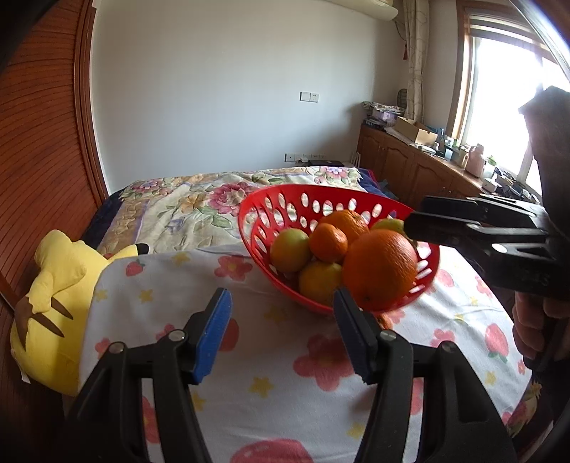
The image puts the flower-print cloth at pixel <271, 360> at a depth of 20.7 cm.
From the viewpoint of this photo, the surface at <311, 364> is 20.6 cm away.
Measured from the camera, the surface at <264, 295> is 27.5 cm away.
Comparing how far the surface at <389, 303> and the surface at <441, 239> are from the camera, the farther is the surface at <389, 303>.
A straight line from the surface at <311, 364> to the surface at <365, 139> would be 217.3 cm long.
The nearer to the camera, of the surface at <365, 139> and the surface at <397, 122>, is the surface at <397, 122>.
The image puts the surface at <135, 157> at a depth of 155.4 cm.
